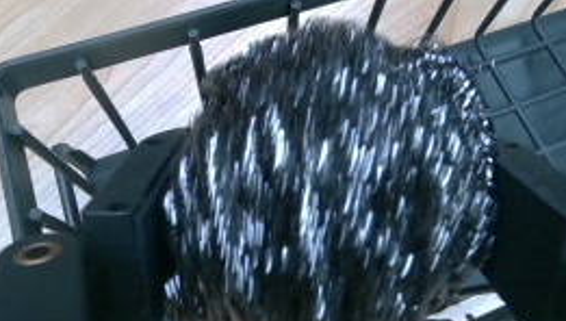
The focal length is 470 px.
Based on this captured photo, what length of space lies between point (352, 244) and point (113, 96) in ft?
0.58

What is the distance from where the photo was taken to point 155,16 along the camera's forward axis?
23.1cm

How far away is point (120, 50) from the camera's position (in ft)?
0.36

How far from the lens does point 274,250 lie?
6.9 cm

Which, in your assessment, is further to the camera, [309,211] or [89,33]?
[89,33]

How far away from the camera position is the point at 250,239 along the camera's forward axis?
0.227 ft

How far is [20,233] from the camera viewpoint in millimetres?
87

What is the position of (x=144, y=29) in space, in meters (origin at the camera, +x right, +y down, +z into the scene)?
(-0.032, -0.031, 0.108)

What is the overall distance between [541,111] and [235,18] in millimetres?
138

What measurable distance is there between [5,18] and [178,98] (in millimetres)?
97

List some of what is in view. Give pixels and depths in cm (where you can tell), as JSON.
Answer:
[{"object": "dark wire rack", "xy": [254, 11]}, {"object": "steel scourer", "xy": [330, 202], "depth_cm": 6.8}]

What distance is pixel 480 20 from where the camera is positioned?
0.793 feet

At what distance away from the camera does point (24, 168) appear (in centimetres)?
10.4

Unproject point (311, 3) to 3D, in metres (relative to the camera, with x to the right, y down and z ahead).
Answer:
(0.007, -0.040, 0.117)

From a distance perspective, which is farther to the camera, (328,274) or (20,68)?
(20,68)

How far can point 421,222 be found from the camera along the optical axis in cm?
7.0

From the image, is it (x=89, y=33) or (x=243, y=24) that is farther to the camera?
(x=89, y=33)
